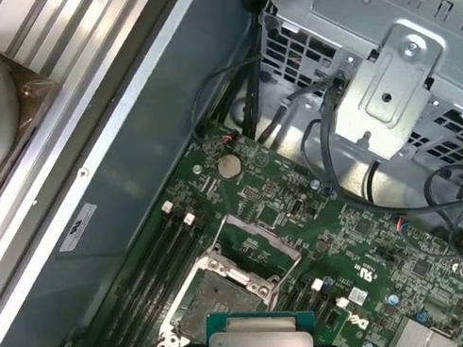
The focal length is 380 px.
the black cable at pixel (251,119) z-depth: 33 cm
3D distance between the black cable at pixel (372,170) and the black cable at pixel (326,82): 8 cm
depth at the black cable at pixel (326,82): 29 cm
